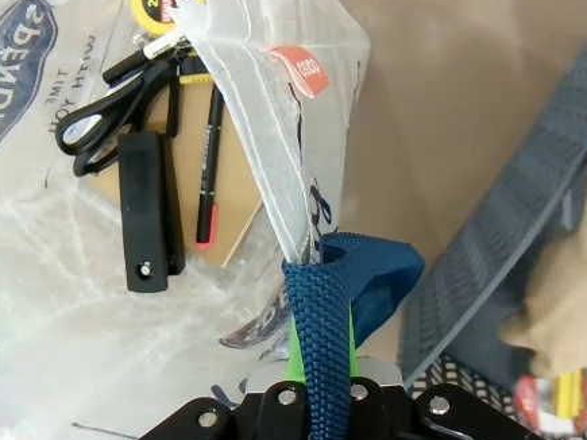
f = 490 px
Seen from the camera, pixel (506, 362) lies at a depth of 382 mm.
The camera depth at pixel (96, 110) is 330 mm.
From where the picture was taken, pixel (436, 240) is about 382 mm away.
